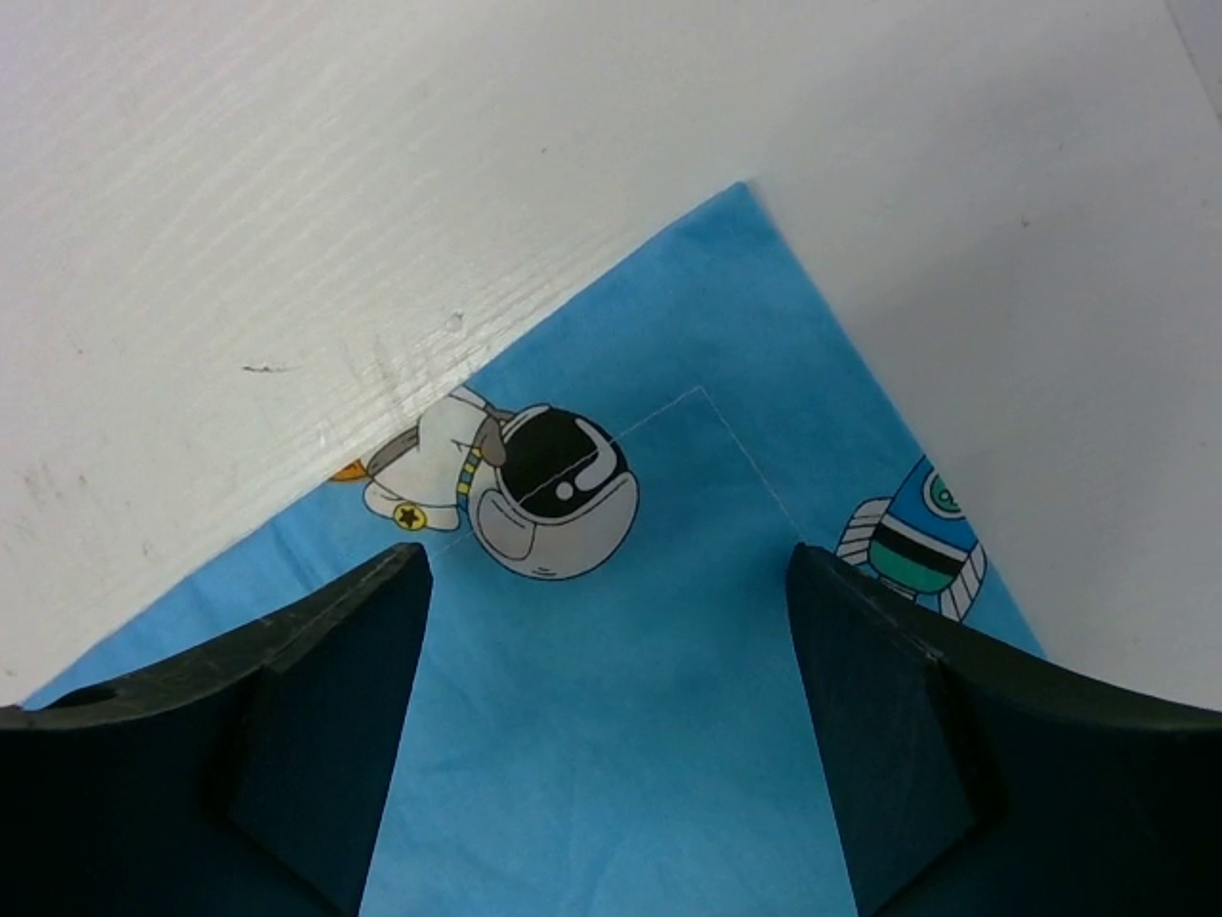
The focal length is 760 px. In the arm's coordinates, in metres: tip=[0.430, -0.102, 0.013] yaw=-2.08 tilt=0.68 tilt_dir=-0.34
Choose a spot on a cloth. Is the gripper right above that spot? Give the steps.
Cloth: at (608, 755)
Spot straight below the gripper: (610, 548)
Offset right in the image ≈ -0.001 m
Offset up in the image ≈ -0.046 m
Image right, in the arm's axes = (cos(yaw), sin(yaw)) = (cos(-2.08), sin(-2.08)) = (-0.487, -0.873)
Image up, in the arm's axes = (-sin(yaw), cos(yaw)) = (0.873, -0.487)
Move = offset right × image right + offset up × image up = -0.001 × (-0.487, -0.873) + (-0.046) × (0.873, -0.487) = (-0.040, 0.023) m
New position = tip + move = (0.430, -0.102) + (-0.040, 0.023) = (0.390, -0.079) m
Distance to move = √((-0.040)² + 0.023²) = 0.046 m
Lined up (within 0.02 m)? 0.046 ≥ 0.02, so no
